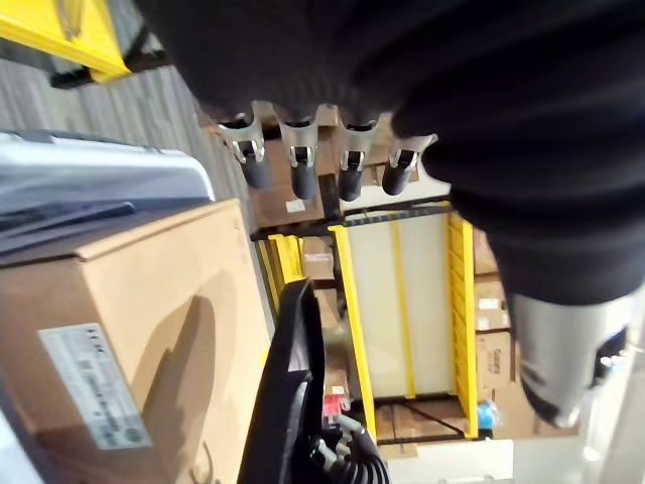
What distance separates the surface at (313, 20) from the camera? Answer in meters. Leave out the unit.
0.062
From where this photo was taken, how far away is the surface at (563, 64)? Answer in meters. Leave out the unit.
0.053
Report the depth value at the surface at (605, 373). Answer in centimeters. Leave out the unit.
13.9
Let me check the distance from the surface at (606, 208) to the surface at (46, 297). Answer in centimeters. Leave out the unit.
27.5
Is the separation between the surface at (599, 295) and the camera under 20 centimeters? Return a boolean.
true
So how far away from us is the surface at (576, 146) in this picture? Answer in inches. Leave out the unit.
2.9
